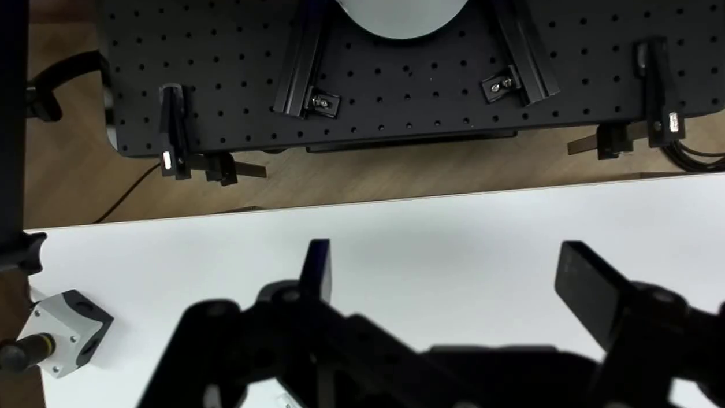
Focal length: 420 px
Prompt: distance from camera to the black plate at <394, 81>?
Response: About 45.6 cm.

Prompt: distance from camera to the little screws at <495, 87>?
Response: About 43.5 cm.

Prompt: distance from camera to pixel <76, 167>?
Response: About 142.3 cm.

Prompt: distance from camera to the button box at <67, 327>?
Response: About 53.3 cm.

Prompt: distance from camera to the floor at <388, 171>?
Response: About 127.9 cm.

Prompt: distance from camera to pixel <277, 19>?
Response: About 46.2 cm.

